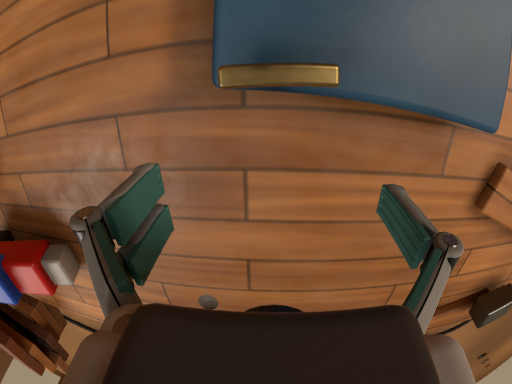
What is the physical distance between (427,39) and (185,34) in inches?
7.53

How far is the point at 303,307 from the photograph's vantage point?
34.0 cm

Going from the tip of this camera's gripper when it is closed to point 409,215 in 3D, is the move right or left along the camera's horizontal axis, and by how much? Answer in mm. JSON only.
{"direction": "right", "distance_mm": 60}

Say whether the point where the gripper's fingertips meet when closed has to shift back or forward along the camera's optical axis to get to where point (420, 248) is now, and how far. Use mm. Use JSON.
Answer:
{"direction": "back", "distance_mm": 47}

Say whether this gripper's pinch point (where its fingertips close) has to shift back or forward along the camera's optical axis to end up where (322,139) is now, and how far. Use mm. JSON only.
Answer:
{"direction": "forward", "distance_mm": 85}

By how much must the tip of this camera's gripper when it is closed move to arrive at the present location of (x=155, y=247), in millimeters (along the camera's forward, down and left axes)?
(-13, 26, 62)

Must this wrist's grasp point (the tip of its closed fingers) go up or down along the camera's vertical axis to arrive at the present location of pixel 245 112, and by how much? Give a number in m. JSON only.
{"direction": "up", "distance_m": 0.073}

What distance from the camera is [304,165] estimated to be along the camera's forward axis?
0.231 metres

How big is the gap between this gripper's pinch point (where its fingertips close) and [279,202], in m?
0.121

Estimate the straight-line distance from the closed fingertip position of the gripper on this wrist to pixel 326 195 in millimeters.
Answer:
129

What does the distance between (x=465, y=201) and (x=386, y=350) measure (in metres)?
0.340

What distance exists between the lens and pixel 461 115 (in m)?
0.146

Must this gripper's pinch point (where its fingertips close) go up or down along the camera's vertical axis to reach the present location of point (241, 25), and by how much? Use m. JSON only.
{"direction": "up", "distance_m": 0.108}

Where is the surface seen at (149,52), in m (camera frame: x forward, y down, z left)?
(0.183, -0.125, 0.095)

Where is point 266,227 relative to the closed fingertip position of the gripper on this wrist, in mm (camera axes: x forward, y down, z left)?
(136, 35, -2)

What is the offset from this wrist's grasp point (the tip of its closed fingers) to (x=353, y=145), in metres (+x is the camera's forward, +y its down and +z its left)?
(0.085, -0.047, -0.082)

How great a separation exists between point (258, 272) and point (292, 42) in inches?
10.25

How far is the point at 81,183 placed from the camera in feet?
0.834

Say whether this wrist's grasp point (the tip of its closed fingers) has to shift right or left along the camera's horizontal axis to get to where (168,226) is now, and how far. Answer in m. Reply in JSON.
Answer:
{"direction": "left", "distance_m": 0.060}

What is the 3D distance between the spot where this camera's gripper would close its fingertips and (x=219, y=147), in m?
0.113
